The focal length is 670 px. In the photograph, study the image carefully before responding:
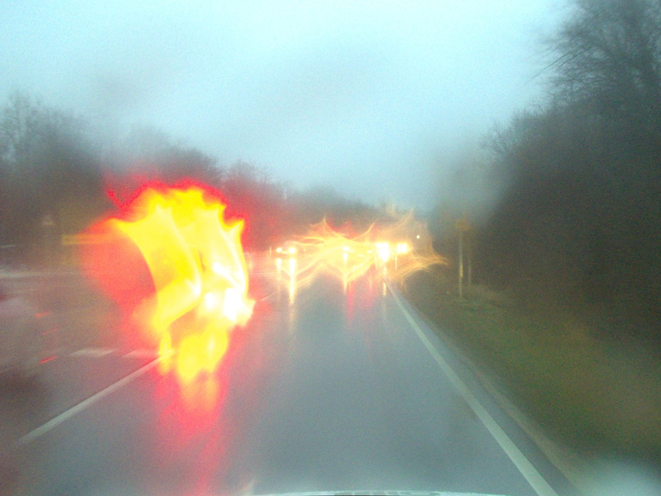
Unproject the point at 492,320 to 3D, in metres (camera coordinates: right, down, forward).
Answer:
(3.47, 1.48, 14.16)

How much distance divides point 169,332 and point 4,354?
10913 mm

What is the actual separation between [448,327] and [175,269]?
25.7 feet

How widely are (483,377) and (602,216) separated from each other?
548 inches

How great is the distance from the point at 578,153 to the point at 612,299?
5.29m

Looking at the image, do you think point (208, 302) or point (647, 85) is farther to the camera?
point (208, 302)

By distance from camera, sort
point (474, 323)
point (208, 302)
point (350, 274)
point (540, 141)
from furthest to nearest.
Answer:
1. point (350, 274)
2. point (540, 141)
3. point (208, 302)
4. point (474, 323)

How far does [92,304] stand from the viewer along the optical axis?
32764 mm

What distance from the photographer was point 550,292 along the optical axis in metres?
19.6

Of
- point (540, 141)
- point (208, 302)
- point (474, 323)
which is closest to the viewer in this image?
point (474, 323)

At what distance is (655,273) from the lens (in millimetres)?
15378

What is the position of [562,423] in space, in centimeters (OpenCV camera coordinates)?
(208, 150, 593)

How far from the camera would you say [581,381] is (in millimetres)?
7267

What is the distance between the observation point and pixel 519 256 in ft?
82.0

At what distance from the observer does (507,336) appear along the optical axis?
11110 mm

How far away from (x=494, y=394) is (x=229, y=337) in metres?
11.7

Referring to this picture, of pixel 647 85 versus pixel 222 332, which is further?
pixel 222 332

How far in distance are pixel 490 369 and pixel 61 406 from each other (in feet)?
16.8

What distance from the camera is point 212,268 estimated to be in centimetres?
1768

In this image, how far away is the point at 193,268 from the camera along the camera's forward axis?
17.7 metres

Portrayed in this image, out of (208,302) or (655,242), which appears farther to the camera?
(208,302)

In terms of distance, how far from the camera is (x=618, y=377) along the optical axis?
7798mm

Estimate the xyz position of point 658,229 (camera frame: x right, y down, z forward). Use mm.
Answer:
(7968, -427, 15929)
